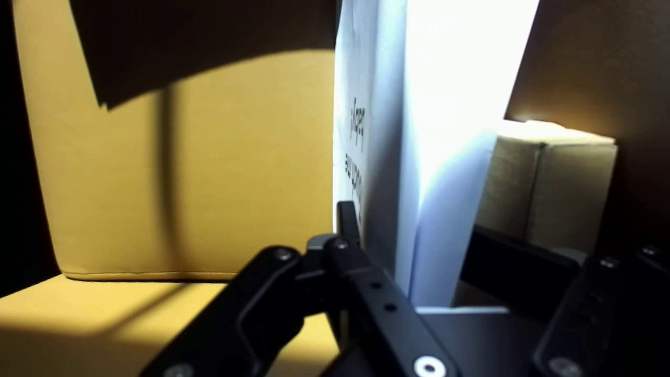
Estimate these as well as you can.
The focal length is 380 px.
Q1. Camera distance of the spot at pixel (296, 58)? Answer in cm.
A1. 33.5 centimeters.

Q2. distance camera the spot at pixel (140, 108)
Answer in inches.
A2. 14.5 inches.

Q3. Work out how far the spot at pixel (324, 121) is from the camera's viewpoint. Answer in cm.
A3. 34.6 centimeters.

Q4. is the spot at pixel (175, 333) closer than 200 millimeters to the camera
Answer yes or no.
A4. No.

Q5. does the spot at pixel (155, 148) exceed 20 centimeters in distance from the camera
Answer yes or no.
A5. Yes.

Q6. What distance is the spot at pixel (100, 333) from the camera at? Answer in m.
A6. 0.340 meters.

